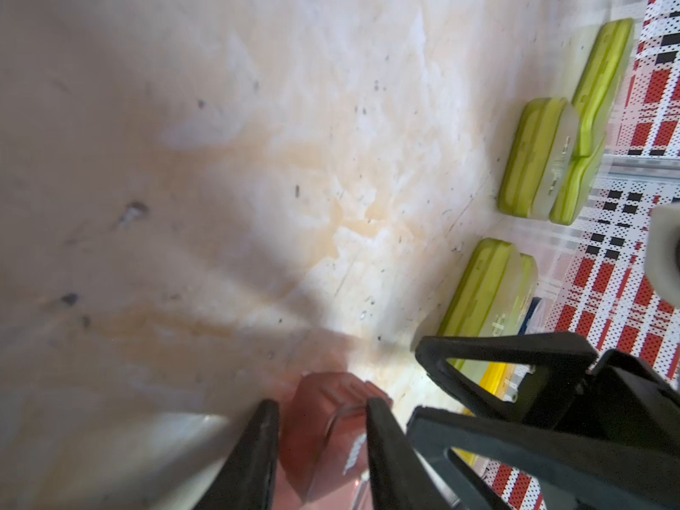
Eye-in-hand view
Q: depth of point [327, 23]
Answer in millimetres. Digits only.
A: 72
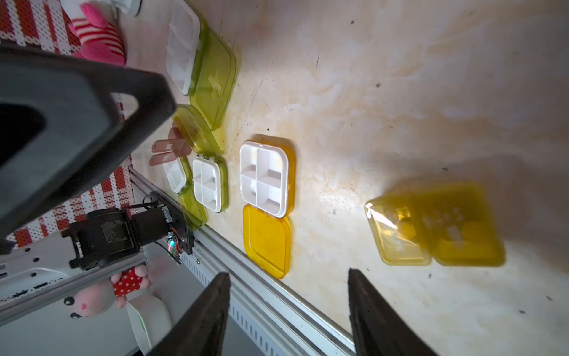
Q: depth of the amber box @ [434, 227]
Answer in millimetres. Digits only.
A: 106
